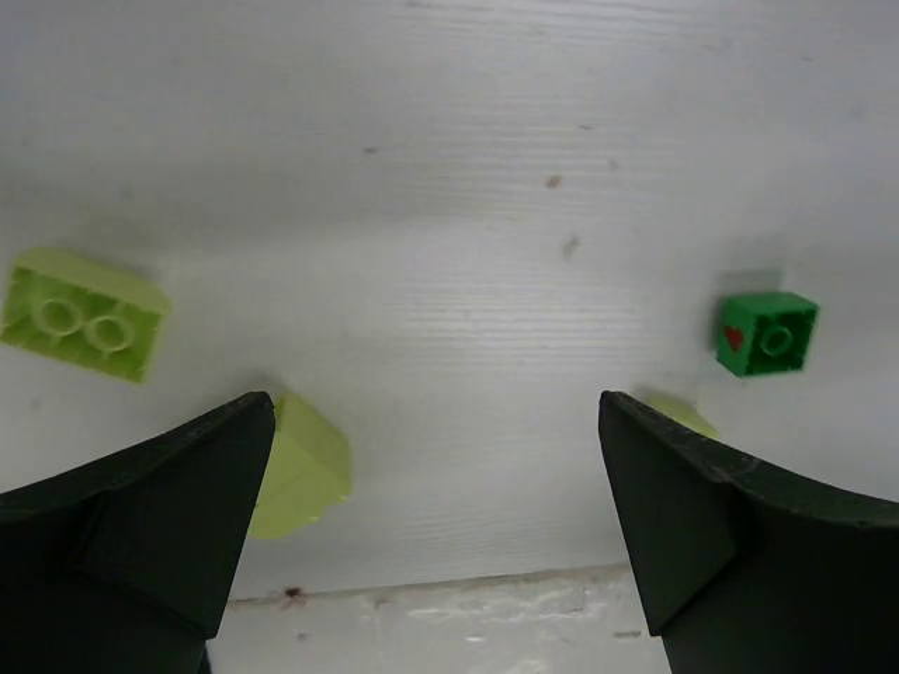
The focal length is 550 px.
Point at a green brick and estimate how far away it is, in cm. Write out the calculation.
Pixel: (73, 309)
Edges: (69, 361), (99, 264)
Size in the image = √((99 − 69)² + (361 − 264)²) = 102 px
Actual size ≈ 3.5 cm
Distance = focal length × actual size ÷ size in the image = 550 × 3.5 ÷ 102 = 18.9 cm
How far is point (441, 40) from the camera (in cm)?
18.4
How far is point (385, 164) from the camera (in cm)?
19.8
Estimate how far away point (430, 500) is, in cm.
26.5
